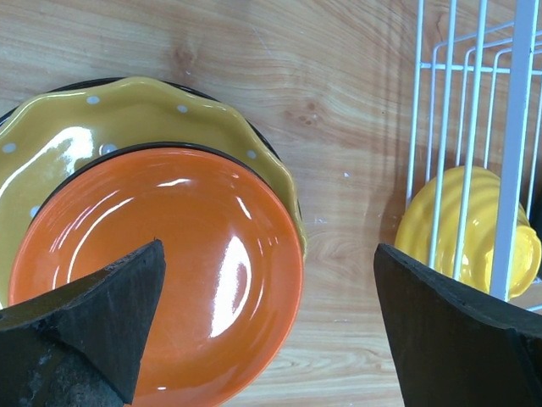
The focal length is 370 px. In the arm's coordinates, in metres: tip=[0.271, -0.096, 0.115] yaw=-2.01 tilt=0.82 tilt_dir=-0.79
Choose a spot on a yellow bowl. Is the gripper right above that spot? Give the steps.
Yellow bowl: at (417, 224)
Going straight down, the gripper lands at: (229, 222)
Offset right in the picture ≈ 0.138 m
Offset up in the picture ≈ -0.008 m
Picture right, in the arm's axes = (cos(yaw), sin(yaw)) = (cos(-2.01), sin(-2.01)) = (-0.425, -0.905)
Picture up, in the arm's axes = (-sin(yaw), cos(yaw)) = (0.905, -0.425)
Move = offset right × picture right + offset up × picture up = 0.138 × (-0.425, -0.905) + (-0.008) × (0.905, -0.425) = (-0.066, -0.121) m
Goal = tip + move = (0.271, -0.096) + (-0.066, -0.121) = (0.205, -0.217) m
Distance to move = √((-0.066)² + (-0.121)²) = 0.138 m
Lined up (within 0.02 m)? 0.138 ≥ 0.02, so no
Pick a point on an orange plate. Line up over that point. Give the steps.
Orange plate: at (177, 195)
Going straight down, the gripper lands at: (229, 222)
Offset right in the picture ≈ -0.030 m
Offset up in the picture ≈ 0.017 m
Picture right, in the arm's axes = (cos(yaw), sin(yaw)) = (cos(-2.01), sin(-2.01)) = (-0.425, -0.905)
Picture up, in the arm's axes = (-sin(yaw), cos(yaw)) = (0.905, -0.425)
Move = offset right × picture right + offset up × picture up = -0.030 × (-0.425, -0.905) + 0.017 × (0.905, -0.425) = (0.028, 0.020) m
Goal = tip + move = (0.271, -0.096) + (0.028, 0.020) = (0.299, -0.076) m
Distance to move = √(0.028² + 0.020²) = 0.034 m
Lined up before the move (within 0.02 m)? 0.034 ≥ 0.02, so no
